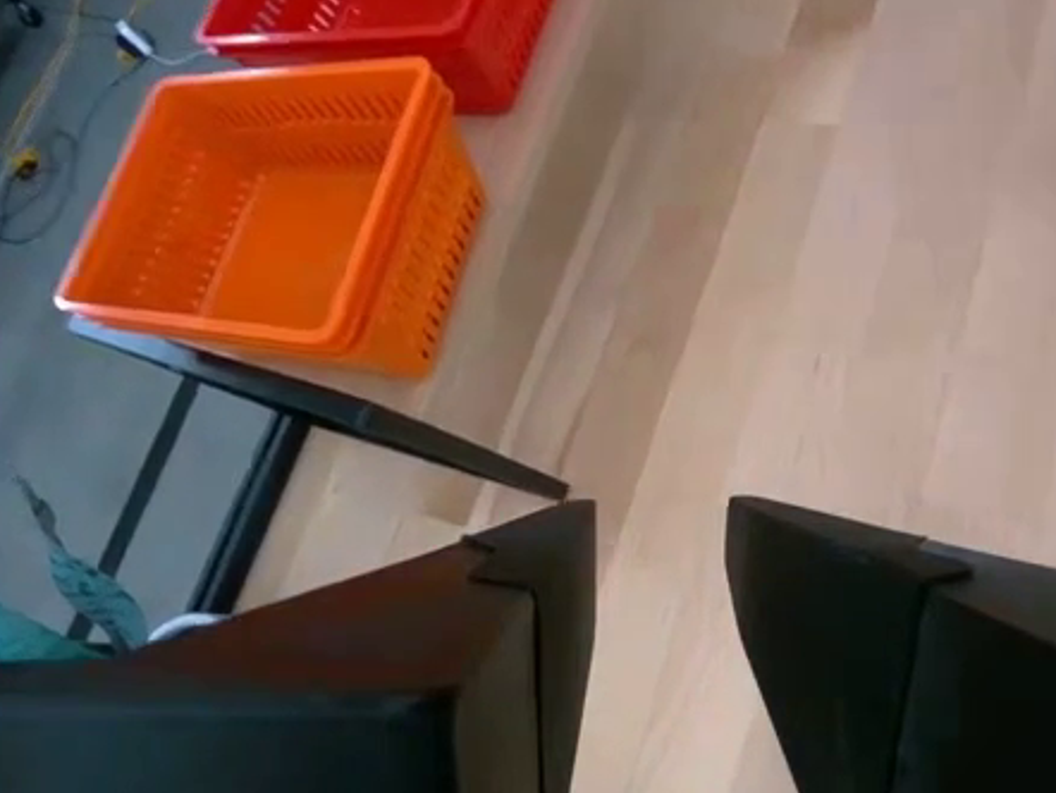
What distance separates the orange basket at (275, 244) from the camera? Answer in a sentence.
Answer: That's 34.6 cm.
Across, is the orange basket at (275, 244) bigger than 6 cm? (Y/N)
Answer: Y
